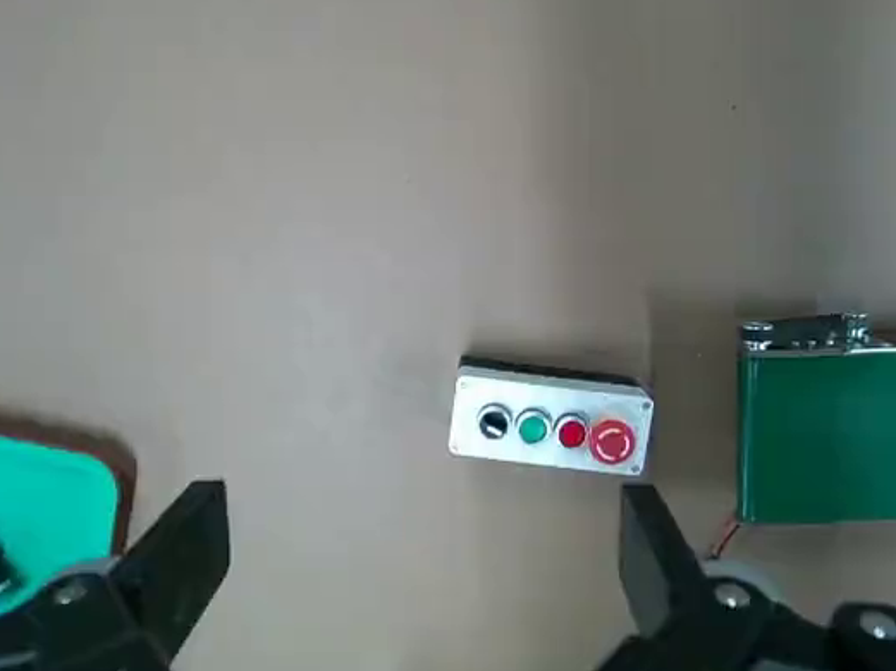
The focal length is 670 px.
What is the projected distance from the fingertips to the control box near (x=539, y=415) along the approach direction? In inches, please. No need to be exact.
I'd say 16in.
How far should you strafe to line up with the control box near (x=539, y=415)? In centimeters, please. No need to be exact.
It comes to 7cm right.
